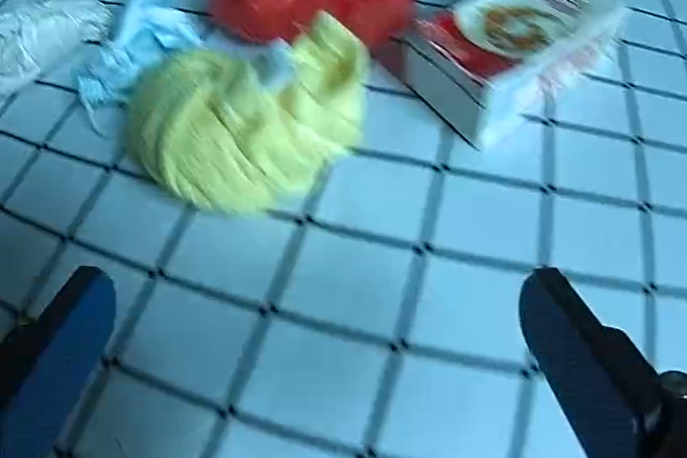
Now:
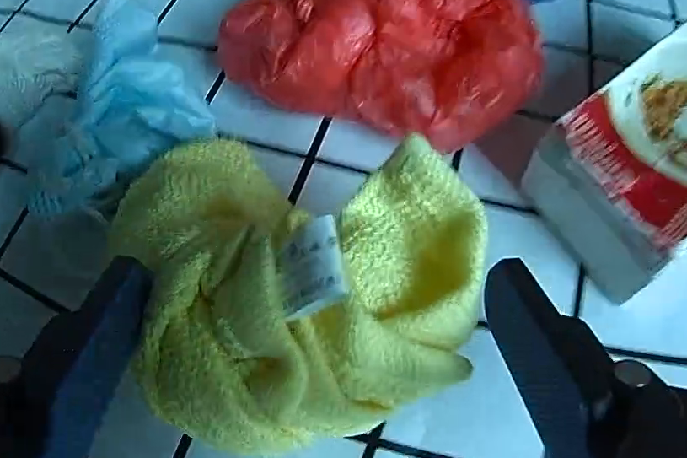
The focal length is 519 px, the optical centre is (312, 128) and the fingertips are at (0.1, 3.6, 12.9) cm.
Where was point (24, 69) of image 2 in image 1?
[72, 17]
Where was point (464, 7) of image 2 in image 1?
out of view
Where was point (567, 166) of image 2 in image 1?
[425, 51]
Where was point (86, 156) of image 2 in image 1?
[121, 61]
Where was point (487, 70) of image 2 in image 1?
[377, 3]
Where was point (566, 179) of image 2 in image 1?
[426, 59]
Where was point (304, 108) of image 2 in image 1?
[263, 32]
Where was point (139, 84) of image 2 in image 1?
[158, 21]
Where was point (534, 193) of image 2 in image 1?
[412, 80]
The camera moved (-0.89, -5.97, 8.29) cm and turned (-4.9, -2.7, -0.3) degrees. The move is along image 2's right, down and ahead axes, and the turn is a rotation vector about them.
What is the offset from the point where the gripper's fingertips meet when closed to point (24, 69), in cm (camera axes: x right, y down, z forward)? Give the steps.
Match in image 1: (72, 17)
Lens distortion: too large to triangulate
Depth ≈ 18.0 cm
Right of the camera ≈ -11.3 cm
Down from the camera ≈ -2.3 cm
Offset = (right, down, depth) − fingertips = (-11.3, -2.3, 18.0) − (0.1, 3.6, 12.9) = (-11.4, -5.9, 5.1) cm
Between the fingers? no
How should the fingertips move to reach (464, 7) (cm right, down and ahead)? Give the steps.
Match in image 1: out of view, so can't triangulate
Depth ≈ 14.2 cm
Right of the camera ≈ 4.4 cm
Down from the camera ≈ -3.5 cm
Offset = (right, down, depth) − fingertips = (4.4, -3.5, 14.2) − (0.1, 3.6, 12.9) = (4.3, -7.1, 1.3) cm
Between the fingers? no
